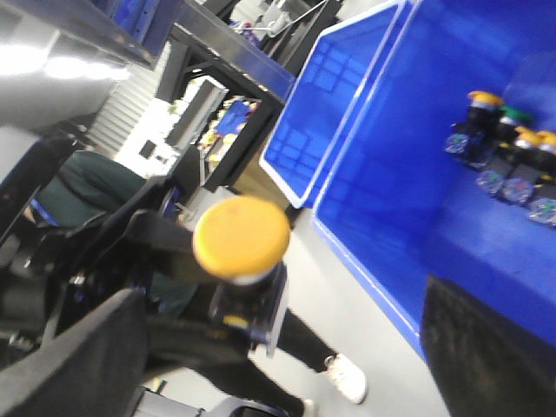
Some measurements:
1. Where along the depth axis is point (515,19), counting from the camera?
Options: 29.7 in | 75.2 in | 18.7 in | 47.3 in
18.7 in
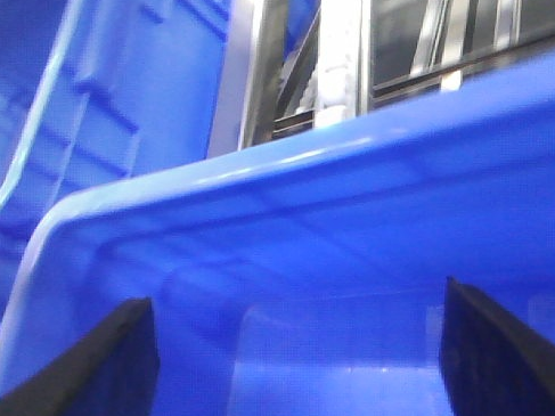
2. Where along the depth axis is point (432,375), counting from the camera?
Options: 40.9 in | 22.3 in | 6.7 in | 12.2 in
12.2 in
